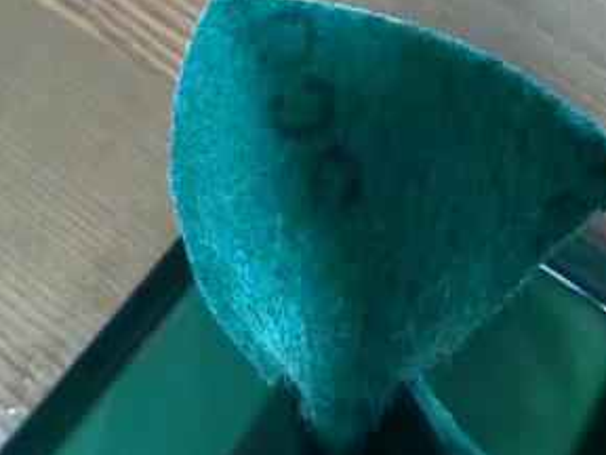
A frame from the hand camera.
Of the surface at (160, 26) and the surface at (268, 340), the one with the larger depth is the surface at (160, 26).
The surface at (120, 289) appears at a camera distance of 29.9 cm.
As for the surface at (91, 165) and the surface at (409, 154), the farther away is the surface at (91, 165).
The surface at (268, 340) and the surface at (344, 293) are 1.3 cm apart.
